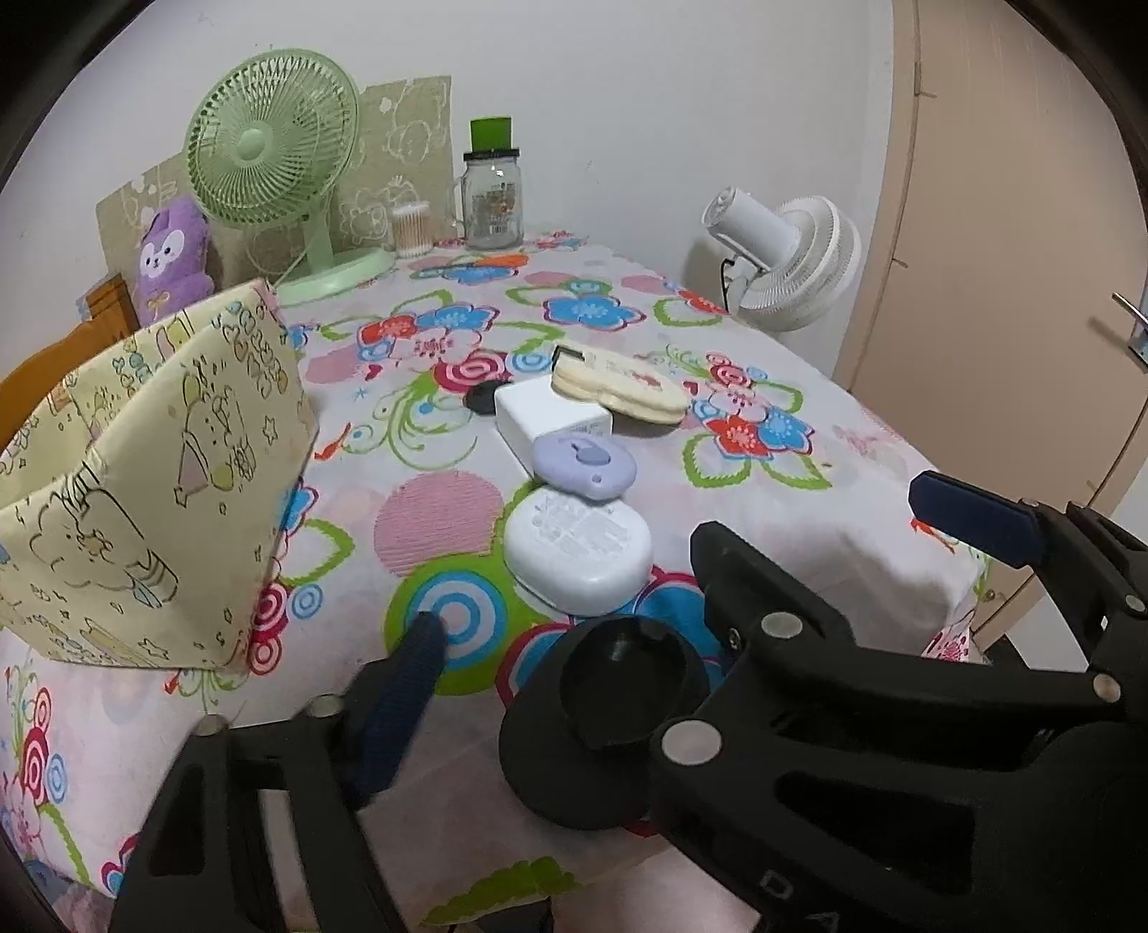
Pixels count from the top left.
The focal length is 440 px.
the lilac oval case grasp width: 39 millimeters.
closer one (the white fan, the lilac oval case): The lilac oval case.
